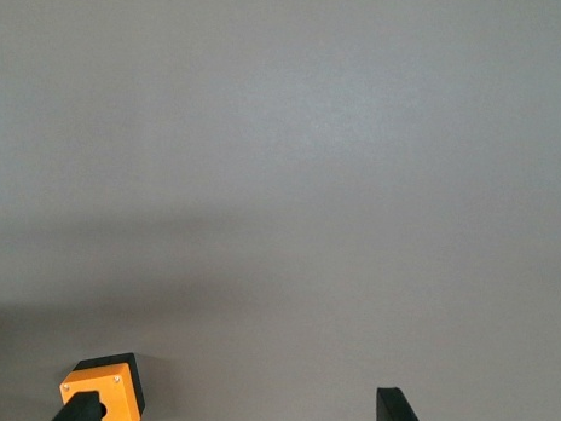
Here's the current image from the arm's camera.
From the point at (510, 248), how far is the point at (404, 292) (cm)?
Around 14.6 cm.
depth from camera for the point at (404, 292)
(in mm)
Around 595 mm.
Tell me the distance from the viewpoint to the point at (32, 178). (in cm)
Around 54.8 cm.
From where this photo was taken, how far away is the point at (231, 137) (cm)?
Around 55.8 cm.
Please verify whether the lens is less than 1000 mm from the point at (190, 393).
Yes.
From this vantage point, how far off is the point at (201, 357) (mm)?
Around 588 mm.
